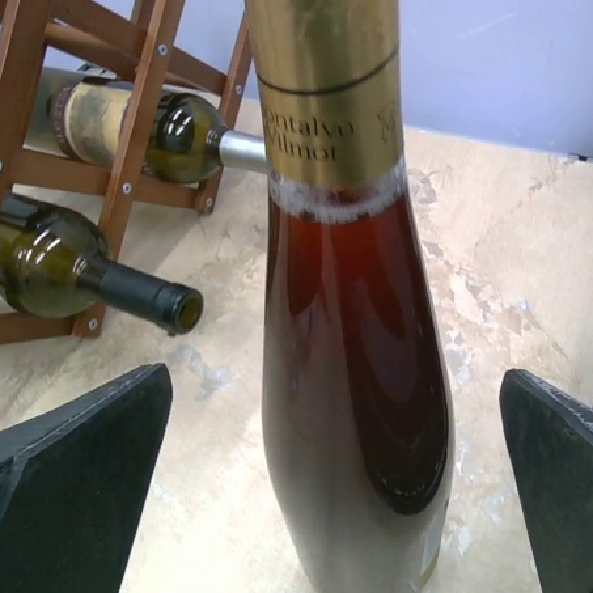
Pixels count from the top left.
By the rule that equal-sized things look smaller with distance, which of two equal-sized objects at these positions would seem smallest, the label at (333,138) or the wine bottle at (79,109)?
The wine bottle.

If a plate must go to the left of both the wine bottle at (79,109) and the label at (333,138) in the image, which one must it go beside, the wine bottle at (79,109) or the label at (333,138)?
The wine bottle.

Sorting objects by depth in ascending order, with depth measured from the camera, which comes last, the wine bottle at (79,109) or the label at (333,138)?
The wine bottle.

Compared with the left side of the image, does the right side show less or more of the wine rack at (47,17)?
Less.

